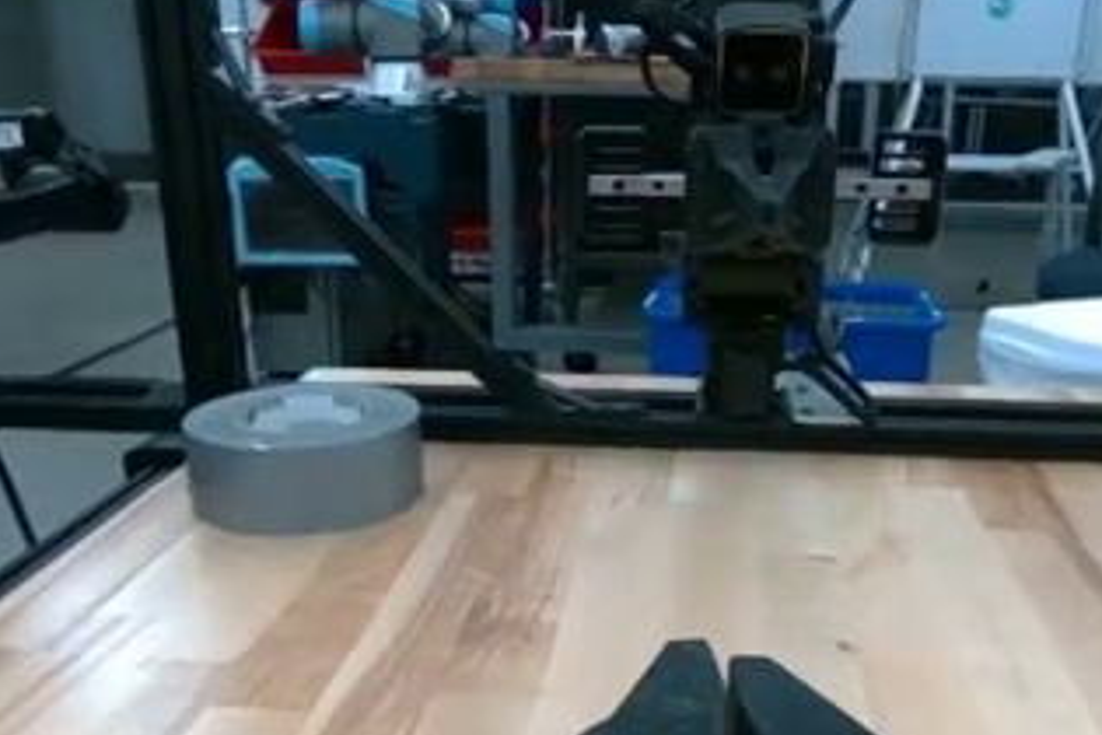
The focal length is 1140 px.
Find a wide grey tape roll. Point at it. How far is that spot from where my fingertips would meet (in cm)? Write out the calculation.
Where the fingertips would meet: at (727, 696), depth ≈ 10.9 cm
Wide grey tape roll: at (306, 456), depth ≈ 60.8 cm
Ahead = object depth - fingertip depth = 60.8 - 10.9 = 49.9 cm
Right of the fingertips ≈ -17.8 cm
Down from the fingertips ≈ -4.4 cm
Distance = √(ahead² + right² + down²) = √(49.9² + (-17.8)² + (-4.4)²) = 53.2 cm
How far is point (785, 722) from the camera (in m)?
0.088
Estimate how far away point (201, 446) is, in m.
0.623
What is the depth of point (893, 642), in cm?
50.6
